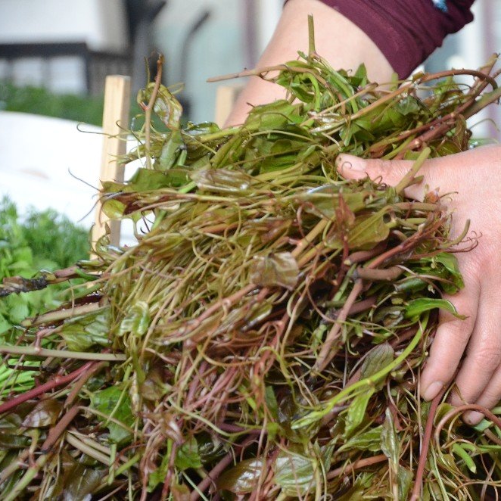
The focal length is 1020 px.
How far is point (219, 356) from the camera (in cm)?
55.5
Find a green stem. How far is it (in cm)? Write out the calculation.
Location: (362, 384)
Opposite edges: (295, 429), (425, 329)
Size in pixels = sqrt((425 - 295)**2 + (429 - 329)**2) = 164 px
Real size ~ 9.1 cm
Distance = focal length * real size / size in pixels = 1020 * 9.1 / 164 = 56.6 cm
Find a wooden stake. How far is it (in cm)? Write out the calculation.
Location: (113, 147)
Opposite edges: (93, 255), (119, 75)
Size in pixels = sqrt((119 - 93)**2 + (255 - 75)**2) = 182 px
Real size ~ 16.7 cm
Distance = focal length * real size / size in pixels = 1020 * 16.7 / 182 = 93.6 cm
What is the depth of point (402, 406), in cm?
60.8
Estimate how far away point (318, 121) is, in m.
0.63
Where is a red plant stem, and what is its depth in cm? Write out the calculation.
Location: (337, 328)
Opposite edges: (317, 370), (360, 279)
Size in pixels = sqrt((360 - 317)**2 + (370 - 279)**2) = 101 px
Real size ~ 5.5 cm
Distance = focal length * real size / size in pixels = 1020 * 5.5 / 101 = 55.5 cm
